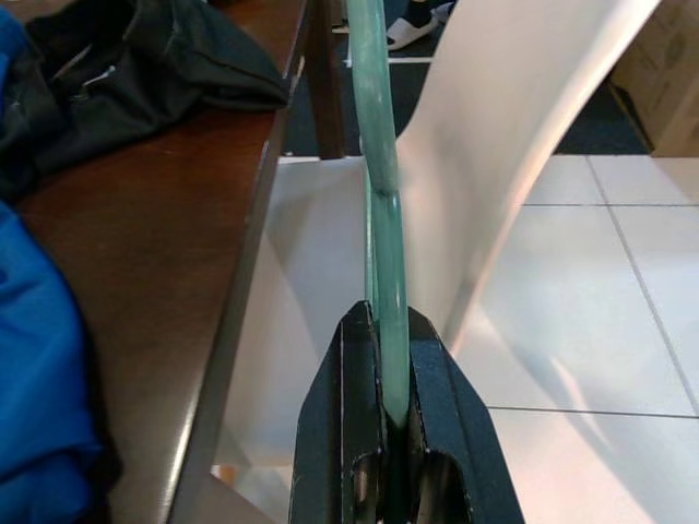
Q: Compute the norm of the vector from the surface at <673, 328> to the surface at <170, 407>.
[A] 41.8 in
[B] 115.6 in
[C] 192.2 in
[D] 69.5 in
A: A
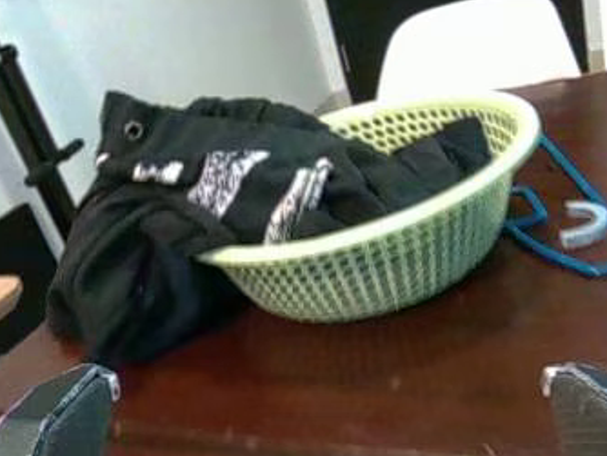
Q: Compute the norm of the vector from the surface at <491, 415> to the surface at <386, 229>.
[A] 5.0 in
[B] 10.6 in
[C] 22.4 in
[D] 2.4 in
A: A
